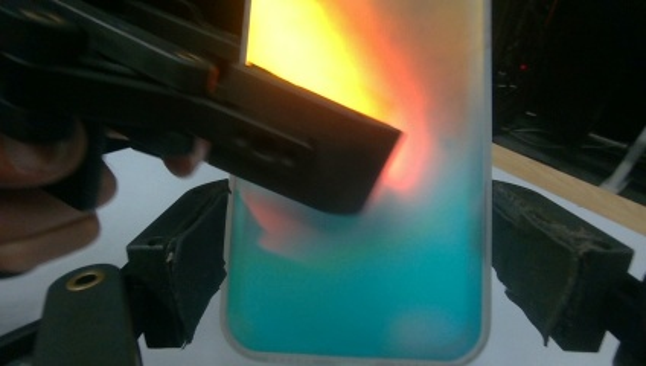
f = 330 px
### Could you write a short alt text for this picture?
Black gripper jaws around a translucent-edged rectangle glowing yellow, orange and teal above a white surface.

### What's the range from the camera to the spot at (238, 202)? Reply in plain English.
The depth is 3.2 in.

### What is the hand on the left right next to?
The hand is next to a black mechanical gripper, which it seems to be holding.

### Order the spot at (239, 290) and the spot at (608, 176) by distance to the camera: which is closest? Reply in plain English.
the spot at (239, 290)

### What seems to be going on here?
Someone appears to be using a hand-held gripper to handle a colorful, rounded-corner item that looks like a phone case.

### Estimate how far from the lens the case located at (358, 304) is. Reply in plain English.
Close to 3.1 in.

